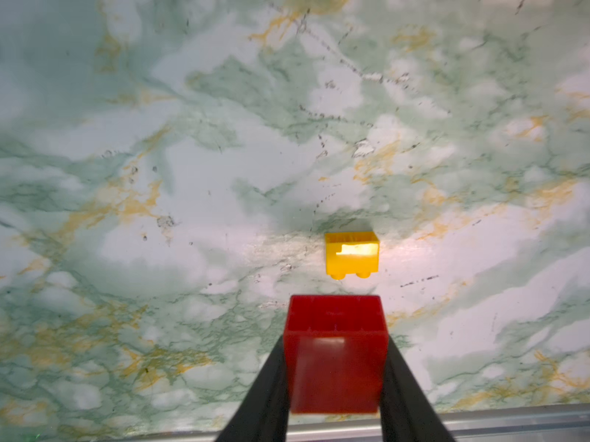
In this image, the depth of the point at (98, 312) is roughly 7.1 inches.
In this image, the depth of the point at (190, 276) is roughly 6.7 inches.
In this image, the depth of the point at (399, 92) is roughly 5.0 inches.
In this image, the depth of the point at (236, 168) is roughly 5.8 inches.
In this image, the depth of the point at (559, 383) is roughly 7.4 inches.
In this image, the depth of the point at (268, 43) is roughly 4.9 inches.
